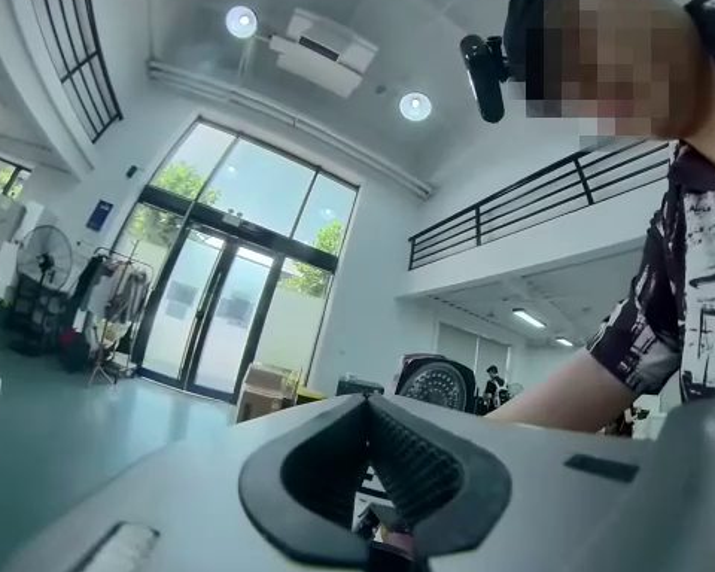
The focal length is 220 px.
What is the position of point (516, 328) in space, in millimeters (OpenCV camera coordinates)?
(4085, 1106, 5053)

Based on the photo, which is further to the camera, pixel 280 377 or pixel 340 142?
pixel 340 142

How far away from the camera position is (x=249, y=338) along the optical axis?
318.9 centimetres

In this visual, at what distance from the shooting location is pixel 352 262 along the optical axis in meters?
3.954

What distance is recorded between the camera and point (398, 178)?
14.267 ft

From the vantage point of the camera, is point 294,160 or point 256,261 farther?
point 294,160

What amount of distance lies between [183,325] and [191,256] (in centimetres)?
103.4

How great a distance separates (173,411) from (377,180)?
203.34 inches

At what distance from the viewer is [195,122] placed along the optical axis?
318.7 centimetres

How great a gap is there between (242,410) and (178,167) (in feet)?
13.003

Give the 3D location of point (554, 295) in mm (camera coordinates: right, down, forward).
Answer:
(3239, 166, 2996)

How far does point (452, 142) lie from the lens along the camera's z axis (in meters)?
4.036

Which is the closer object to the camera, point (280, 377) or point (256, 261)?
point (280, 377)

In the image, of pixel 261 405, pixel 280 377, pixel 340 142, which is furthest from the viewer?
pixel 340 142

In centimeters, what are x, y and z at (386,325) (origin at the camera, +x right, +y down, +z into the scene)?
(52.3, 71.4, 400.3)

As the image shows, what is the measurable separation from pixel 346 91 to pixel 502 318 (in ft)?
18.290

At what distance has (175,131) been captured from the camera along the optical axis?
2753 millimetres

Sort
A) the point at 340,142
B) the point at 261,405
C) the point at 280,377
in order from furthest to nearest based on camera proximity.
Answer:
1. the point at 340,142
2. the point at 280,377
3. the point at 261,405

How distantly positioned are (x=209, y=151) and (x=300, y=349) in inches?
153.61

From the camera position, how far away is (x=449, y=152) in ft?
13.299

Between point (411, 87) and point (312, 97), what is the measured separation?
81.32 inches

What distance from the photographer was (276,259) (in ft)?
11.793

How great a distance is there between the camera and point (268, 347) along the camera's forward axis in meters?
3.305
